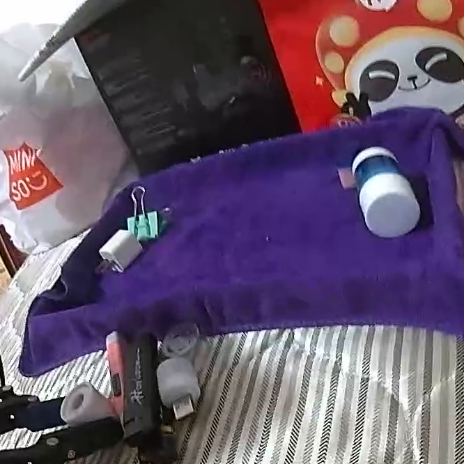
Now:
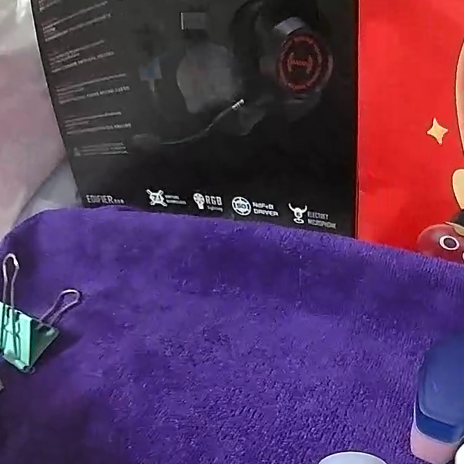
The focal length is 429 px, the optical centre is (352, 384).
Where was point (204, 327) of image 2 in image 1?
[246, 189]
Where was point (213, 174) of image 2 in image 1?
[227, 137]
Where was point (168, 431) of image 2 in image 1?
[242, 218]
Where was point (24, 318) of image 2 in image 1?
[152, 213]
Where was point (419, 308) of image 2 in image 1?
[334, 147]
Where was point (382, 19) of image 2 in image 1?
[285, 48]
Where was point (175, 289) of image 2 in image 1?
[226, 184]
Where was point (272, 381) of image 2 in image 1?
[282, 191]
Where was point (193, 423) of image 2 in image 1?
[252, 212]
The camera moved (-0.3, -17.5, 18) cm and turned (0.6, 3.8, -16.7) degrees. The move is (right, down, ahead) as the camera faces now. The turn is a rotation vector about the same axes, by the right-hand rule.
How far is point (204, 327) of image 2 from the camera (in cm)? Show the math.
Same point in image 1: (246, 189)
Lens distortion: too large to triangulate
Depth: about 17.4 cm
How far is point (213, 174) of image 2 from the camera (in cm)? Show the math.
Same point in image 1: (227, 137)
Lens distortion: too large to triangulate
Depth: about 20.1 cm
